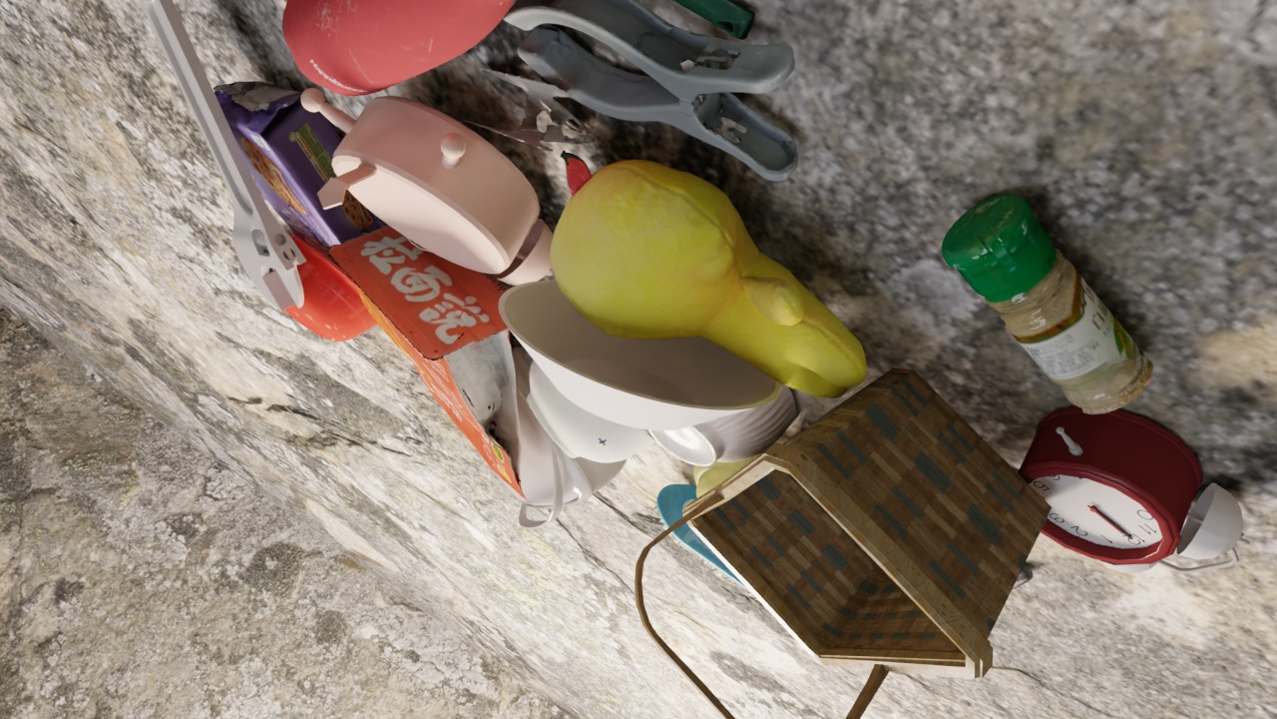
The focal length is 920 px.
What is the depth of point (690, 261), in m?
0.470
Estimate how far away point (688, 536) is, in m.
0.783
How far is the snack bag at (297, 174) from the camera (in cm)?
74.6
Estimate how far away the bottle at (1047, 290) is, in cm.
41.7
